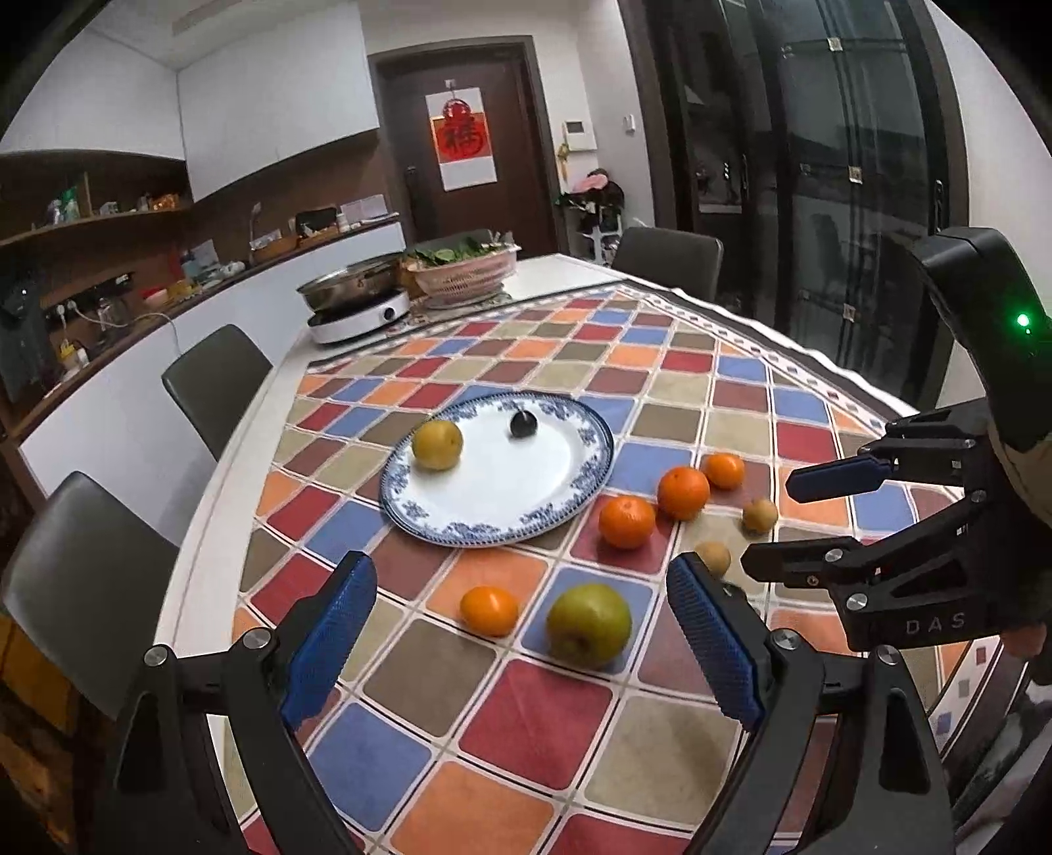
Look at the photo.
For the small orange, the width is 1.5 in.
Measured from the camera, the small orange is 8.9 in away.
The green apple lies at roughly 7.5 in from the camera.
